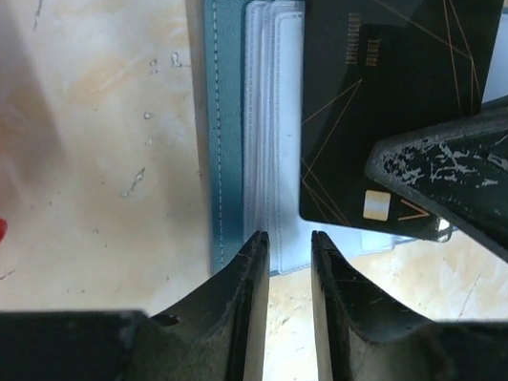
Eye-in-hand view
1. Compare the depth of the point at column 96, row 190 and the point at column 431, row 282; which is closer to the camera?
the point at column 96, row 190
2. What's the range from the camera to the point at column 25, row 76, in inches?
4.5 inches
3. how far away is the point at column 96, row 190 from the black credit card near column 395, row 84
Report lengths in inches.
3.8 inches
4. How far is the point at column 313, row 137 away from the point at column 263, row 59, in inches?
1.2 inches
5. Under 2 inches from the camera, the black credit card near column 395, row 84? (yes/no)
no
6. Please verify whether the lens is less than 10 inches from the point at column 258, row 242. (yes/no)
yes
7. What is the distance between the camera and the point at column 373, row 56, in inches?
4.7 inches
8. How much distance separates the camera from the point at column 263, row 59, in inches?
5.2 inches
